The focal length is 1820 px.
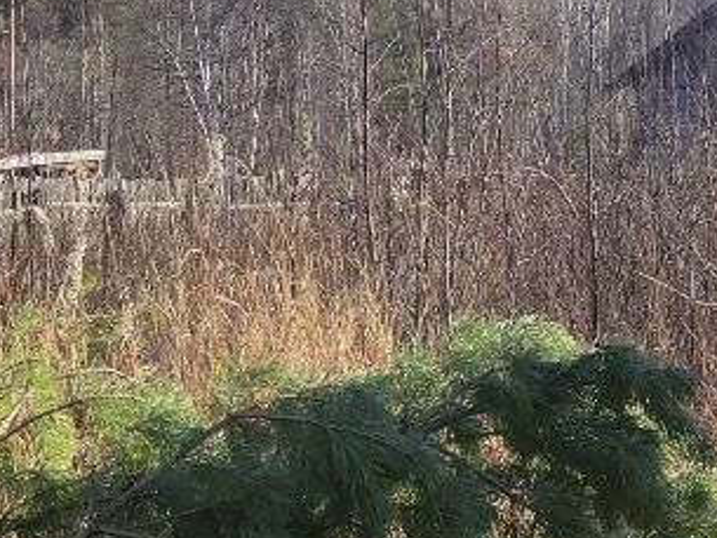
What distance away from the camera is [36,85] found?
11.6 meters

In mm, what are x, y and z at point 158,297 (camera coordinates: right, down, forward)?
(-833, 117, 7489)

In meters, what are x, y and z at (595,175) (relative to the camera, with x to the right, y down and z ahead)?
(1.02, -0.41, 8.04)

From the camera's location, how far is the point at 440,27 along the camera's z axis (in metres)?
9.27

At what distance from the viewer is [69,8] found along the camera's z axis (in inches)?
1428

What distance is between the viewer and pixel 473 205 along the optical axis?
26.6 feet

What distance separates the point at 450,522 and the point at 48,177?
6034mm

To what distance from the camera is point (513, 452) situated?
3.07 meters

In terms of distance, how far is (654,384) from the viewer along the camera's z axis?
3.01m

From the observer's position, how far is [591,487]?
9.96 ft

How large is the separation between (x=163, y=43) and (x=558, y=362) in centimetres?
2046

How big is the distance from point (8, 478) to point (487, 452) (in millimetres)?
1100

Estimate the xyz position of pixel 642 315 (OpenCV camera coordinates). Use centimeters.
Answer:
(105, 18, 692)

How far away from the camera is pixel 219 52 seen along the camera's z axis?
19783 mm

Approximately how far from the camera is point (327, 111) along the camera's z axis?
12890 mm

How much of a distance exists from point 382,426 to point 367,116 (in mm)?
5704
